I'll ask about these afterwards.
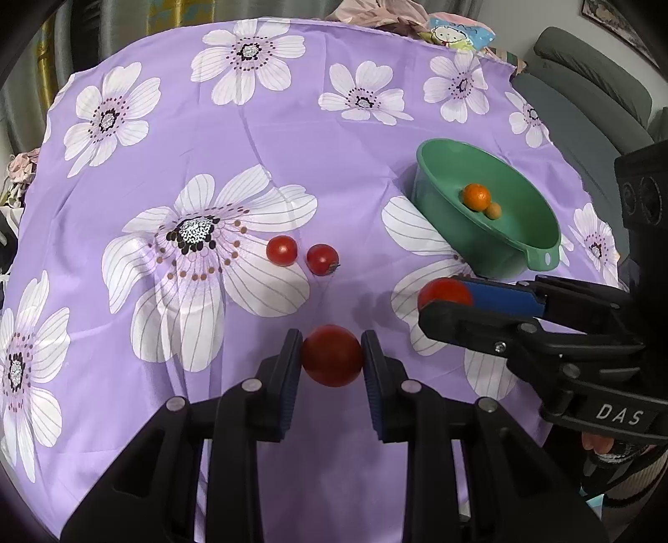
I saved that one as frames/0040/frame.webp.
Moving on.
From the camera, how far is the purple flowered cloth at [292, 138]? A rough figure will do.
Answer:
around 368 millimeters
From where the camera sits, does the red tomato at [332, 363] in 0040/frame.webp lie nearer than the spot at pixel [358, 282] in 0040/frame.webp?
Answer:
yes
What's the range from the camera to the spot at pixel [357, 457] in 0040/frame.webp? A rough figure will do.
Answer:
around 145 millimeters
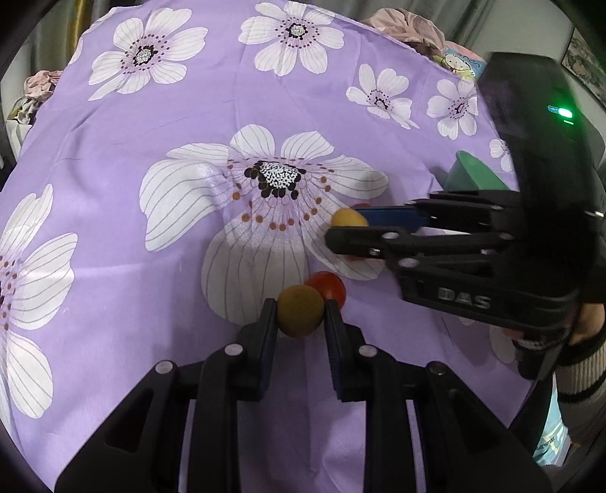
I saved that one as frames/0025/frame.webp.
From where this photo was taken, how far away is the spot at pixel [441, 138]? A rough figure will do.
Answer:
around 589 millimeters
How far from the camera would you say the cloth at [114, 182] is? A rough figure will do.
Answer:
around 154 millimeters
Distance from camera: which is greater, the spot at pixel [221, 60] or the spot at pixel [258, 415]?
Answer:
the spot at pixel [221, 60]
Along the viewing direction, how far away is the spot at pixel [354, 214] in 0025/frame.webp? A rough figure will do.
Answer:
around 155 millimeters
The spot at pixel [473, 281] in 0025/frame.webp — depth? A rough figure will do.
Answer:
around 65 millimeters
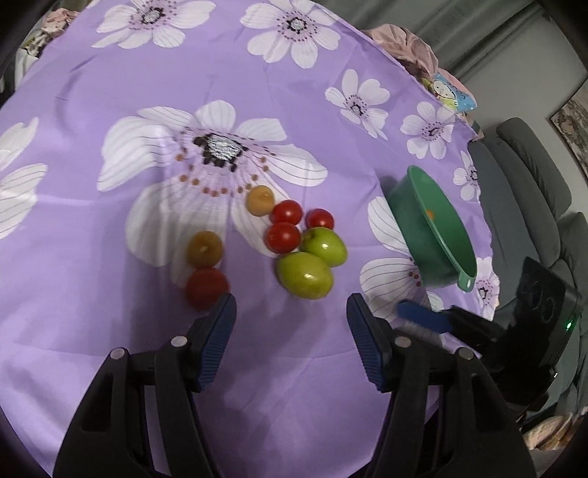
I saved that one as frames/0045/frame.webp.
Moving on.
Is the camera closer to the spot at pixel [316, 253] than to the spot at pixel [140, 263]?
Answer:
no
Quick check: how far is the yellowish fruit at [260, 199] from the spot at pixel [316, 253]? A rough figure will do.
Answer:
around 68 millimeters
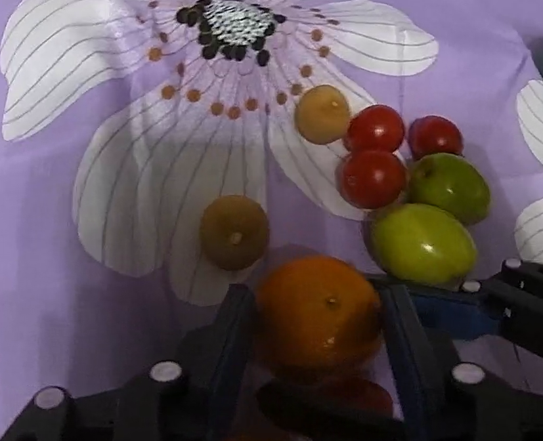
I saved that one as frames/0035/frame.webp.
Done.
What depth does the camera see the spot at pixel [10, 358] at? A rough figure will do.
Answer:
around 115 millimeters
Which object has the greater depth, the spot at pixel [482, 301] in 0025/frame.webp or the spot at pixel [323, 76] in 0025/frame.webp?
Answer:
the spot at pixel [323, 76] in 0025/frame.webp
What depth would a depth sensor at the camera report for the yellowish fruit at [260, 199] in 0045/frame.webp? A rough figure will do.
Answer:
around 193 millimeters
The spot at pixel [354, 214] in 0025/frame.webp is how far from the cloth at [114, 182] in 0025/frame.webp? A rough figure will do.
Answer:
around 213 millimeters
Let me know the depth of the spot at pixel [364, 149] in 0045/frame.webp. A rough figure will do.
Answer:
around 411 millimeters
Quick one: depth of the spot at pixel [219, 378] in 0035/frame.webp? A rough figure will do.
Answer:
around 82 millimeters
